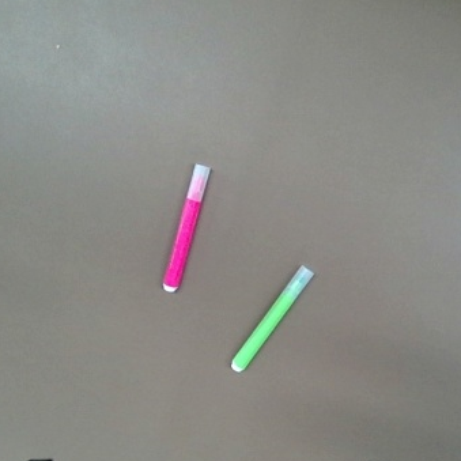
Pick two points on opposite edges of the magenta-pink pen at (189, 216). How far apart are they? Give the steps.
Real size ~ 13.3 cm
Edges: (169, 292), (203, 166)
Size in pixels = sqrt((203 - 169)**2 + (292 - 166)**2) = 131 px
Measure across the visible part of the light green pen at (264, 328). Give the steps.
Real size ~ 13.2 cm
Edges: (234, 370), (308, 269)
Size in pixels = sqrt((308 - 234)**2 + (370 - 269)**2) = 125 px
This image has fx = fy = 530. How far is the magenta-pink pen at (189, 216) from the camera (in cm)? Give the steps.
Depth = focal length * real size / size in pixels = 530 * 13.3 / 131 = 53.8 cm
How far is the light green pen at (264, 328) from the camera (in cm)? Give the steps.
Depth = focal length * real size / size in pixels = 530 * 13.2 / 125 = 56.0 cm
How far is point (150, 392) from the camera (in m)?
0.577
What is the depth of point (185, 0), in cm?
50.1
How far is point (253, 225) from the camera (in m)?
0.539
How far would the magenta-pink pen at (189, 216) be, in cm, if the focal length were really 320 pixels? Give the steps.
Depth = focal length * real size / size in pixels = 320 * 13.3 / 131 = 32.5 cm
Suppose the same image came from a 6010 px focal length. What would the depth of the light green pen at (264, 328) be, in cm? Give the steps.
Depth = focal length * real size / size in pixels = 6010 * 13.2 / 125 = 634.7 cm
